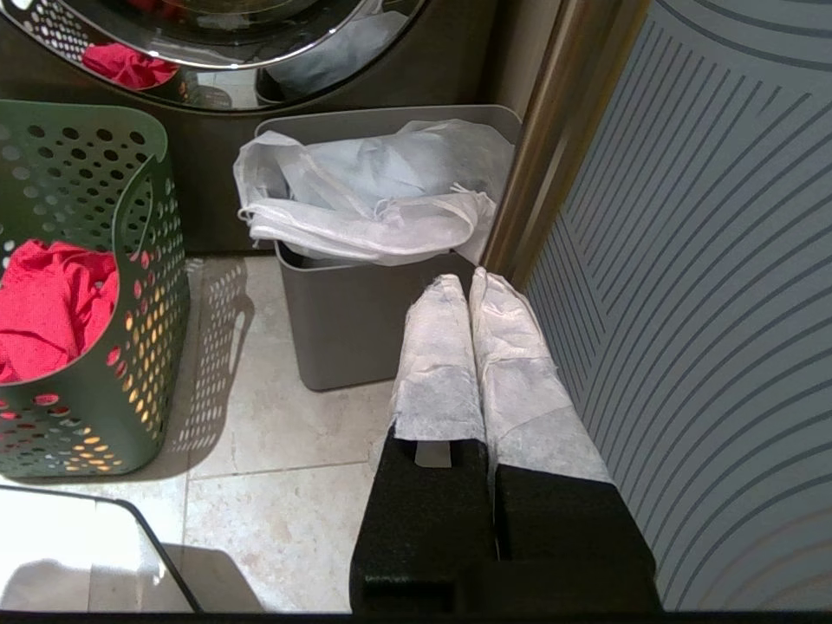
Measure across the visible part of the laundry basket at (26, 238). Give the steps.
True size ≈ 44.7 cm
Endpoints: (26, 102), (26, 477)
Size in pixels = 477 - 102 = 375 px
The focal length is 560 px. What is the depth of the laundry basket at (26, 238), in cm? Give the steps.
Depth = focal length * true size / size in pixels = 560 * 44.7 / 375 = 66.8 cm
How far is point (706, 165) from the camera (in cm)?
29.5
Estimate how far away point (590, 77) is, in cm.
30.0
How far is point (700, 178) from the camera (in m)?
0.300
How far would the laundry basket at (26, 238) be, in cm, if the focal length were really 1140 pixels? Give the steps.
Depth = focal length * true size / size in pixels = 1140 * 44.7 / 375 = 135.9 cm
